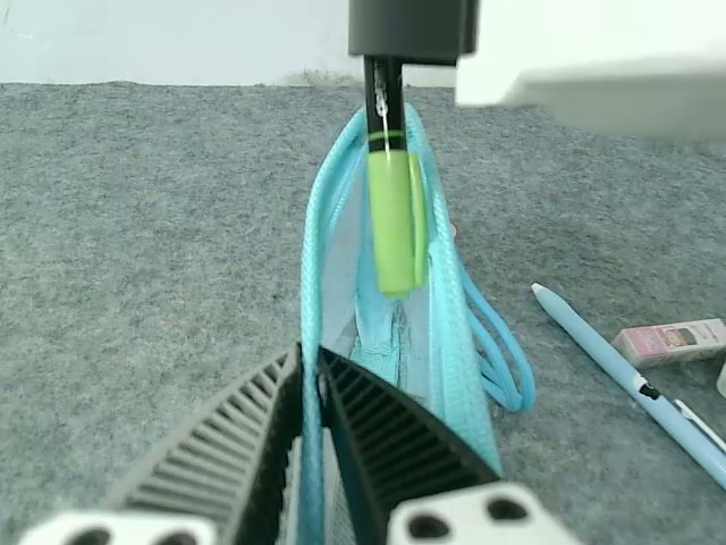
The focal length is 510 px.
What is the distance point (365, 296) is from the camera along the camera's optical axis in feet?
0.578

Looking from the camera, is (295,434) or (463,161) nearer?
(295,434)

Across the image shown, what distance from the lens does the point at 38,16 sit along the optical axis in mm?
536

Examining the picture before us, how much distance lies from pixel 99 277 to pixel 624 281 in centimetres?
39.7

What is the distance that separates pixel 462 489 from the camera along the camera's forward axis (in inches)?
3.12

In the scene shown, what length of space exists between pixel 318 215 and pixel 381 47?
4.8 centimetres

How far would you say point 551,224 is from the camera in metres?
0.432

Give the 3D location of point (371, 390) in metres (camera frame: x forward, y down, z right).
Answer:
(0.110, 0.023, 0.003)

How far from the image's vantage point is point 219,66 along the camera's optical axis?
1.916ft

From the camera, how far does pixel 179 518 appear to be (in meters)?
0.073

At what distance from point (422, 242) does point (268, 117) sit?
1.376ft

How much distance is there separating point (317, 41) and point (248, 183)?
0.218 meters

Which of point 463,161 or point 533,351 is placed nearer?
point 533,351

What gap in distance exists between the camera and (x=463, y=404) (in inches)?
4.50

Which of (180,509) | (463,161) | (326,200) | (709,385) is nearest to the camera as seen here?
(180,509)

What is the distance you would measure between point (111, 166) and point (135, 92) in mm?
122

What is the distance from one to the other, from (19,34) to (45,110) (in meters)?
0.115

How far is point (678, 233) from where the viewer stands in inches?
16.95

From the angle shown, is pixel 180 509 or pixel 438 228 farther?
pixel 438 228

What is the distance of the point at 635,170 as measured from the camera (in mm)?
481

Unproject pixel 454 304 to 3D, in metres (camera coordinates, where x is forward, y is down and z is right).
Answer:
(0.130, 0.006, 0.024)

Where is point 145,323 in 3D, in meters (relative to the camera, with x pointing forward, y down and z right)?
(0.358, 0.028, -0.149)

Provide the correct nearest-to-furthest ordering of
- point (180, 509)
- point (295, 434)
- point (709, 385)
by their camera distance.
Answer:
point (180, 509) → point (295, 434) → point (709, 385)
